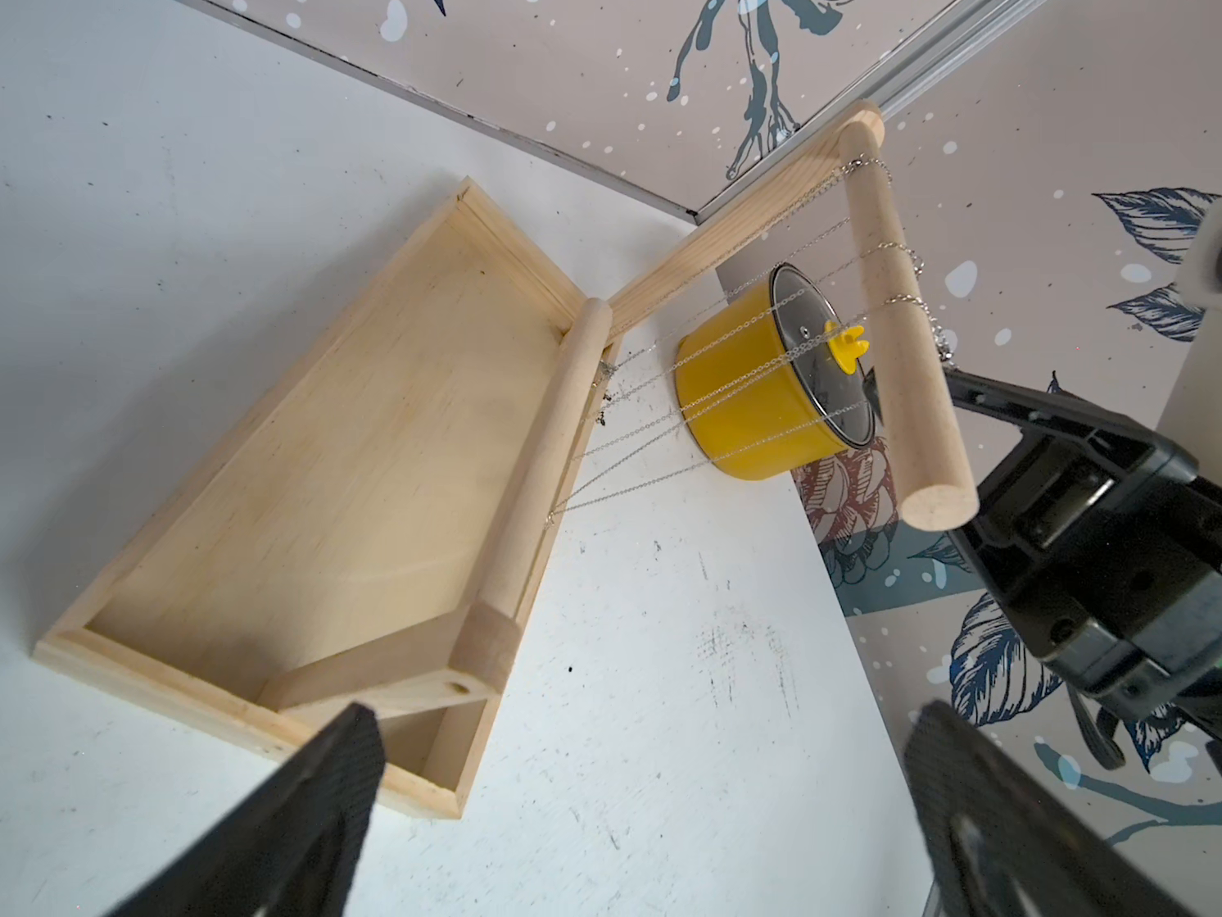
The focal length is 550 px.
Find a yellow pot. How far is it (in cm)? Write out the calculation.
Location: (755, 393)
Endpoints: (746, 289), (802, 465)
Apparent span = √((802 − 746)² + (465 − 289)²) = 185 px
True span ≈ 15.2 cm
Depth = focal length × true span ÷ apparent span = 550 × 15.2 ÷ 185 = 45.2 cm
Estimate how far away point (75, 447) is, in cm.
20.7
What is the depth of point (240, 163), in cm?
29.4
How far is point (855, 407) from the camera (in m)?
0.493
